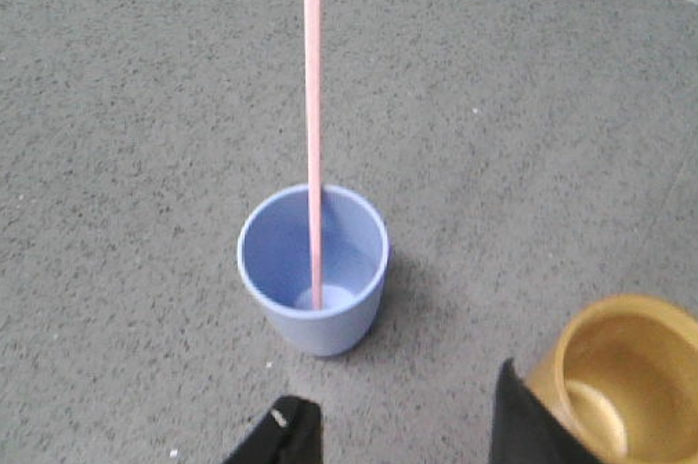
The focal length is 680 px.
Advance the TCP 4 in along its approach direction: would it remain short of the pink chopstick? yes
How big a vertical shift, in the gripper's own frame, aims the gripper at the pink chopstick? (Unit: inches) Use signs: + is up. 2.7
To grab the pink chopstick, do I steer left or right? left
